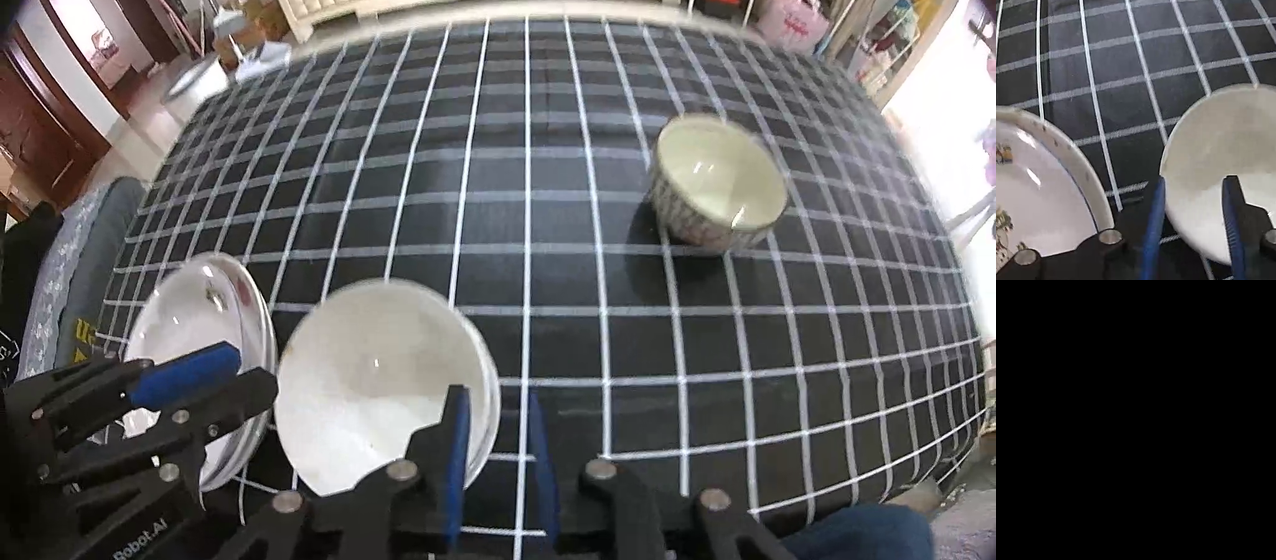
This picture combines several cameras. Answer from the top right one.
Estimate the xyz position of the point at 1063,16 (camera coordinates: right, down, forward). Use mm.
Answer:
(-84, -132, 283)

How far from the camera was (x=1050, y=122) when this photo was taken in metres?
0.246

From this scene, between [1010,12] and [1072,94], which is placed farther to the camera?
[1010,12]

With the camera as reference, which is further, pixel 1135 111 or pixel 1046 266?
pixel 1135 111

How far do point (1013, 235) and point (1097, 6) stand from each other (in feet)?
0.792

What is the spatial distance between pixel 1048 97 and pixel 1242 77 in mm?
188

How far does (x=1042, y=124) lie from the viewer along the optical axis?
0.194m

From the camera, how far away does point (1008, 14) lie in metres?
0.286

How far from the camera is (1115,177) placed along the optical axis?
0.755ft

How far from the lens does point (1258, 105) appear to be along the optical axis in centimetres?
17.7

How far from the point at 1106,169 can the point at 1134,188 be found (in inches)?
1.07

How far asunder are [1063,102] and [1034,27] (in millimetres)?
102

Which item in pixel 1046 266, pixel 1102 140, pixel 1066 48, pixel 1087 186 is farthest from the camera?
pixel 1066 48

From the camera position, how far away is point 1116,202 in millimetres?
224

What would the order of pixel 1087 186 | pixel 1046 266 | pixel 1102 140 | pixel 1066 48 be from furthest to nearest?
1. pixel 1066 48
2. pixel 1102 140
3. pixel 1087 186
4. pixel 1046 266

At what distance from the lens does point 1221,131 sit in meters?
0.187

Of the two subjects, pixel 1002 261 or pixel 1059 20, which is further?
pixel 1059 20

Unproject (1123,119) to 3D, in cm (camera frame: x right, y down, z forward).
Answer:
(-1.1, -1.8, 24.6)

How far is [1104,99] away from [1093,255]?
0.624ft

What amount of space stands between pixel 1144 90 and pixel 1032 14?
163mm

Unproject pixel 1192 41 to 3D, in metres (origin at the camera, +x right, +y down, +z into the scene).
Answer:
(0.056, -0.101, 0.272)

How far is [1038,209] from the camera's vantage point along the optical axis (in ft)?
0.647

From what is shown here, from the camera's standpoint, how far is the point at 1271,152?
184 millimetres
